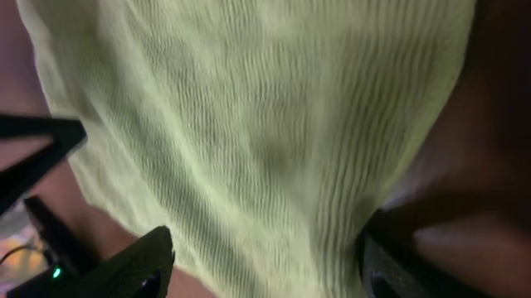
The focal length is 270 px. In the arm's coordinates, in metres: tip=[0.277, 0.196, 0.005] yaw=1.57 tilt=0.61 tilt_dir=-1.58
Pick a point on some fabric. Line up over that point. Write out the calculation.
Fabric: pixel (257, 104)
Going straight down, the gripper lands at: (287, 220)
Gap right in the image ≈ -0.015 m
Gap up in the image ≈ 0.045 m
Image right, in the arm's axes = (cos(yaw), sin(yaw)) = (cos(1.57), sin(1.57)) = (0.001, 1.000)
Image up, in the arm's axes = (-sin(yaw), cos(yaw)) = (-1.000, 0.001)
Move = gap right * image right + gap up * image up = -0.015 * (0.001, 1.000) + 0.045 * (-1.000, 0.001) = (-0.045, -0.015) m
Target = tip + move = (0.277, 0.196) + (-0.045, -0.015) = (0.232, 0.181) m
Length of the move = sqrt((-0.045)^2 + (-0.015)^2) = 0.047 m
Already lined up (within 0.02 m)? 0.047 >= 0.02, so no
